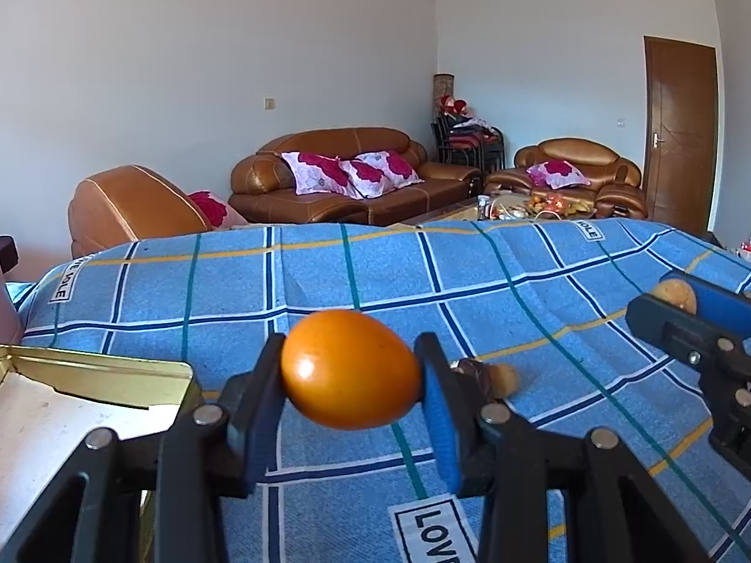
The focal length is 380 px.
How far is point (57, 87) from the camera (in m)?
1.58
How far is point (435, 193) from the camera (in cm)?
286.4
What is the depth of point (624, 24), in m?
2.65
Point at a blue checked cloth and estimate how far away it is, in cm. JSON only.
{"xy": [538, 298], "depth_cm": 33.5}
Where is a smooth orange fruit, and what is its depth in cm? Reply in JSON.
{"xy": [350, 372], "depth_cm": 9.3}
